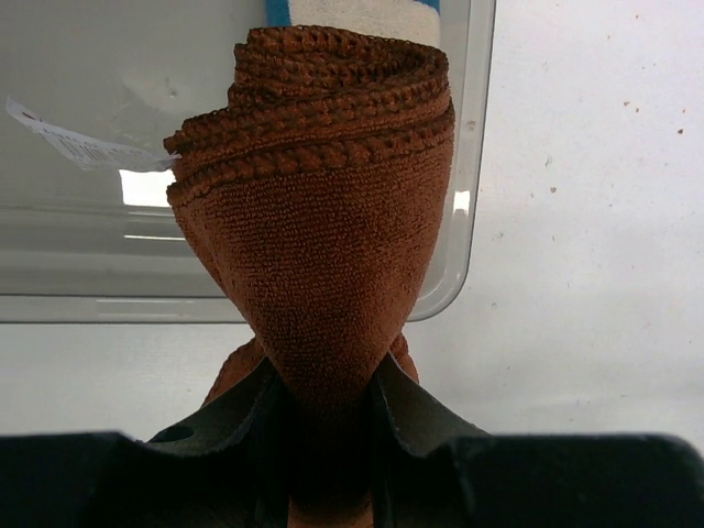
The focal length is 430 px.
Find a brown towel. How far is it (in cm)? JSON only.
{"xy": [306, 195], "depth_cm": 9.0}
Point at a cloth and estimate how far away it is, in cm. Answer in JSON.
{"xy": [411, 21], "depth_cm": 27.3}
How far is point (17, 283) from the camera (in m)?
0.31
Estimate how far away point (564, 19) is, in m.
0.39
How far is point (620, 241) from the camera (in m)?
0.44
